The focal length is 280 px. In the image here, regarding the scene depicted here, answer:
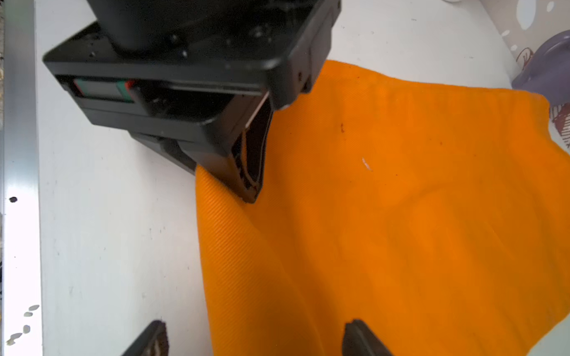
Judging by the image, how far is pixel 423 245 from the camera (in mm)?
254

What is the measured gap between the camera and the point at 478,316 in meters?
0.261

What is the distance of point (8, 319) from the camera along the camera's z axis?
130 millimetres

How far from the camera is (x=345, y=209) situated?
0.231 meters

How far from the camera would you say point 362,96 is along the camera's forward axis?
27.8 centimetres

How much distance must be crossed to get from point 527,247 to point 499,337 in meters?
0.109

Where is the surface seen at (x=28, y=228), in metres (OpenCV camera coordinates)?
(-0.143, 0.026, 0.140)

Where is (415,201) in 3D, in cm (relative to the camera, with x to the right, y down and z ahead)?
(11.5, 2.0, 26.8)

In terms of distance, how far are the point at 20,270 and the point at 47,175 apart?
0.163 feet

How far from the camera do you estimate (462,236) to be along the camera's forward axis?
282 mm

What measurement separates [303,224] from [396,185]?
0.344ft

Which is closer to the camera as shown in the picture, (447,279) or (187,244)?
(187,244)

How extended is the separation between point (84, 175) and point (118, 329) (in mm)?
85

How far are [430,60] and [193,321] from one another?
1.376 feet

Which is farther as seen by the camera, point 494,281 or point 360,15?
point 360,15

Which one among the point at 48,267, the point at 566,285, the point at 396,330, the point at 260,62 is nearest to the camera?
the point at 260,62

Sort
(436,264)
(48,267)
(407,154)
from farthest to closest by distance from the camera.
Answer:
(407,154) > (436,264) > (48,267)

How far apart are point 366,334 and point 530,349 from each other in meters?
0.286

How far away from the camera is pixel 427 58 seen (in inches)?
15.97

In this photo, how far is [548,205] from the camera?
355 millimetres

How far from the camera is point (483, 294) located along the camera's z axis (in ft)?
0.900

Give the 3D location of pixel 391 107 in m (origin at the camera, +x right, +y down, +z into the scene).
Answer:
(0.105, -0.066, 0.293)

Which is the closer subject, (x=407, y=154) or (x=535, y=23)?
(x=407, y=154)
